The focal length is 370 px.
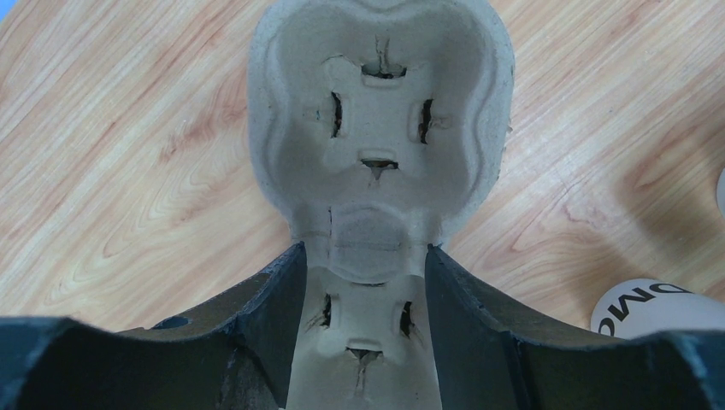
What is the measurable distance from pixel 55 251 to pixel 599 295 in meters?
0.377

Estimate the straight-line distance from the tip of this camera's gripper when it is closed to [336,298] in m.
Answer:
0.059

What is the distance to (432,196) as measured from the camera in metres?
0.157

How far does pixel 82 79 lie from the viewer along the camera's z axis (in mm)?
237

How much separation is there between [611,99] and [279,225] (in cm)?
22.1

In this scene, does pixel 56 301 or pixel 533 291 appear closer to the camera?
pixel 533 291

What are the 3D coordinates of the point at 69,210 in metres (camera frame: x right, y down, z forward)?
(-0.208, 0.001, 0.254)

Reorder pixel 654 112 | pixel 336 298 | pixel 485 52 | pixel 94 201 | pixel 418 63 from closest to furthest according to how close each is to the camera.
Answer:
1. pixel 485 52
2. pixel 418 63
3. pixel 336 298
4. pixel 654 112
5. pixel 94 201

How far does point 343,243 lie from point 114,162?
0.629 ft

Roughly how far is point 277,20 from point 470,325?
0.118 meters

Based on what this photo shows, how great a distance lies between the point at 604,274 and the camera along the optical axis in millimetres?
239

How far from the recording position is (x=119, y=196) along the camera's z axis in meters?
0.250

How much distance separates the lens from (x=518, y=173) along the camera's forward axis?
0.231 meters

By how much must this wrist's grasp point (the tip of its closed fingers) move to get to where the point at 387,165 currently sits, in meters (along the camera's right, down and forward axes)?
(0.010, -0.038, 0.029)

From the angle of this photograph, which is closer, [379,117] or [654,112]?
[379,117]

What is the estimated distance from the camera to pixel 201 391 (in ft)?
0.184

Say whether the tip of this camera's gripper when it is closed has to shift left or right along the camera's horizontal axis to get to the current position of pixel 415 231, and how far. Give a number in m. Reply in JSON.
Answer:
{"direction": "right", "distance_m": 0.020}

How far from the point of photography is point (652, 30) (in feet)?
0.694

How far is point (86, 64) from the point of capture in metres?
0.235

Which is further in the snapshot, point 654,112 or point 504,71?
point 654,112

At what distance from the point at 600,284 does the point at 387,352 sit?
0.495 ft

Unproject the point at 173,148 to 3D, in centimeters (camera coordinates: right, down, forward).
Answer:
(-12.9, -4.0, 24.2)

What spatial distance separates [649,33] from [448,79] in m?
0.148

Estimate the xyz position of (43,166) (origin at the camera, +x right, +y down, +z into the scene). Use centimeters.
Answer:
(-22.3, -2.8, 24.9)

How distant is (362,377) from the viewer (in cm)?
19.4

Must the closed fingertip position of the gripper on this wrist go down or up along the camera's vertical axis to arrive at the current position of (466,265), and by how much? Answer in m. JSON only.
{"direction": "down", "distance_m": 0.020}

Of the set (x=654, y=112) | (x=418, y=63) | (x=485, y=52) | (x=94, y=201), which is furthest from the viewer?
(x=94, y=201)
